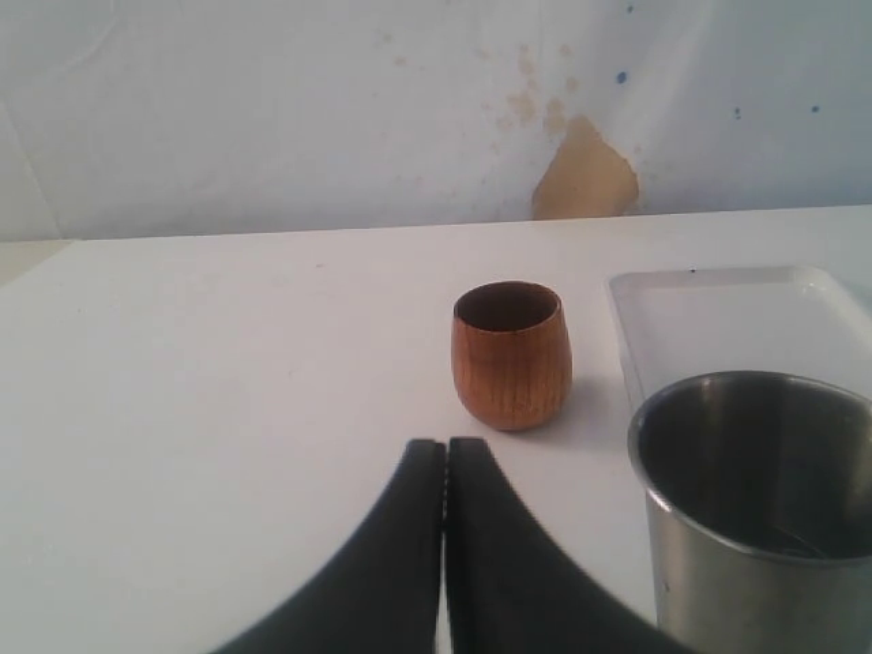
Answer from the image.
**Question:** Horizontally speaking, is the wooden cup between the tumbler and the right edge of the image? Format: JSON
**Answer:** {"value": "no"}

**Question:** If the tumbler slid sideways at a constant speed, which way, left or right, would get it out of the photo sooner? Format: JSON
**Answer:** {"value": "right"}

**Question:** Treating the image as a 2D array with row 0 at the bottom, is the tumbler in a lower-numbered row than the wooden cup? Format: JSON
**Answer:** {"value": "yes"}

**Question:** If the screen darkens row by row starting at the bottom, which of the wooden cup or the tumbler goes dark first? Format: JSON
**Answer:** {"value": "the tumbler"}

